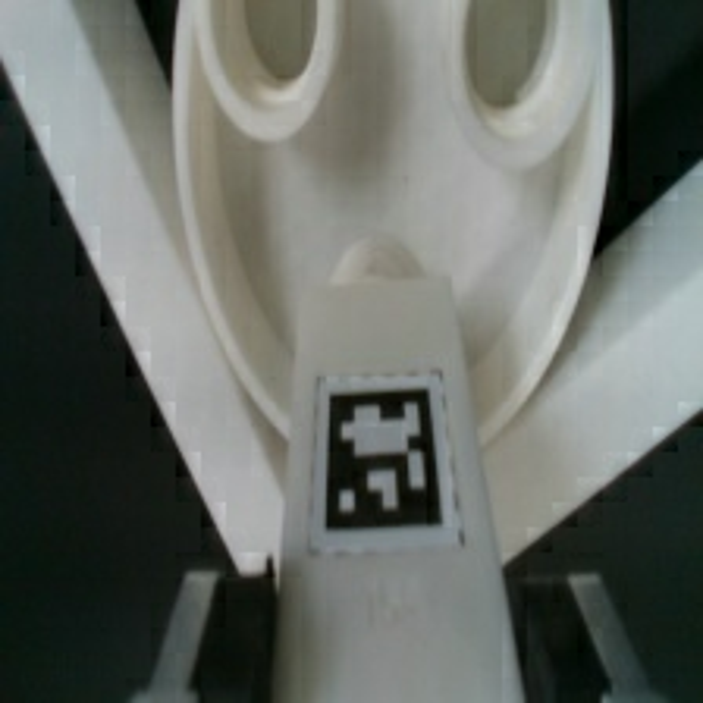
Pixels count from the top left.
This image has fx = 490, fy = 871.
the seat disc at (378,142) z-depth - 13.9 centimeters
camera depth of the spot at pixel (679,397) - 12.3 centimeters
the spot at pixel (594,563) camera distance - 17.0 centimeters
